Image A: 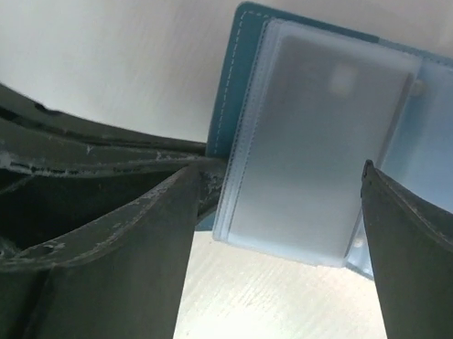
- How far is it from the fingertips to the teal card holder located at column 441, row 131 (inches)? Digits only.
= 2.6
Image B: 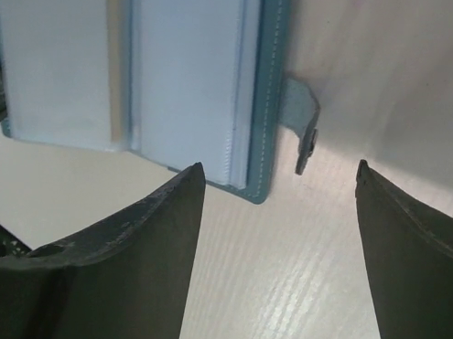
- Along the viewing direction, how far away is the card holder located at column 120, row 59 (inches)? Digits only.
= 7.4
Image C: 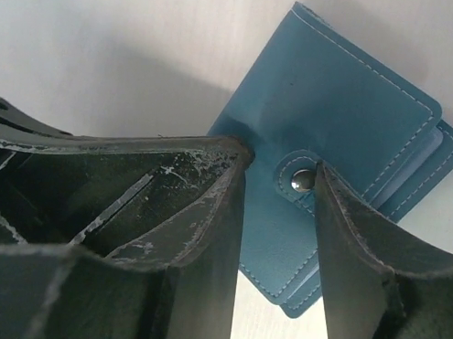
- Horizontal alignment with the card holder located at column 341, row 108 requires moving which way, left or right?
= right
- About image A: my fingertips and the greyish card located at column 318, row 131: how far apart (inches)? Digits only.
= 0.9
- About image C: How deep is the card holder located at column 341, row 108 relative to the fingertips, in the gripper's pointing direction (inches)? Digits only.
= 0.5
